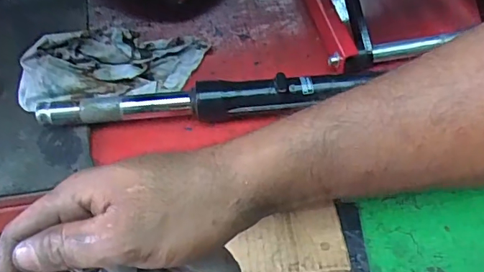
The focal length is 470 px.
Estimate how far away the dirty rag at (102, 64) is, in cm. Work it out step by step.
Edges: (21, 76), (209, 48)
Real span ≈ 21.6 cm
Apparent span = sqrt((209 - 21)^2 + (76 - 48)^2) = 190 px
Distance from the camera = focal length * real span / apparent span = 470 * 21.6 / 190 = 53.4 cm
